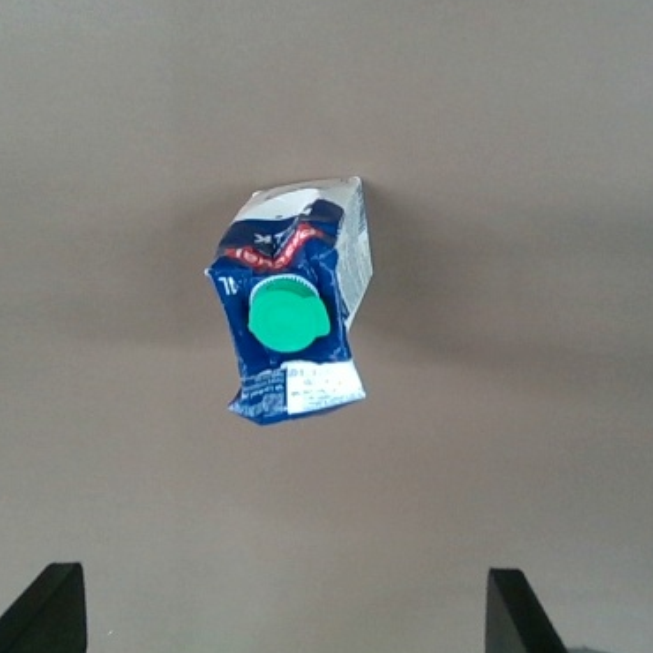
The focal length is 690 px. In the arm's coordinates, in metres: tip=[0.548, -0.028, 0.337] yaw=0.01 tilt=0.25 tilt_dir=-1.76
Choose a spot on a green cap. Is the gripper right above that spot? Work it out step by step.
Green cap: pixel (288, 316)
Going straight down, the gripper lands at: (325, 355)
Gap right in the picture ≈ -0.015 m
Gap up in the picture ≈ 0.018 m
Picture right, in the arm's axes = (cos(yaw), sin(yaw)) = (cos(0.01), sin(0.01)) = (1.000, 0.010)
Picture up, in the arm's axes = (-sin(yaw), cos(yaw)) = (-0.010, 1.000)
Move = gap right × picture right + gap up × picture up = -0.015 × (1.000, 0.010) + 0.018 × (-0.010, 1.000) = (-0.015, 0.018) m
Goal = tip + move = (0.548, -0.028) + (-0.015, 0.018) = (0.533, -0.010) m
Distance to move = √((-0.015)² + 0.018²) = 0.023 m
Lined up (within 0.02 m)? 0.023 ≥ 0.02, so no
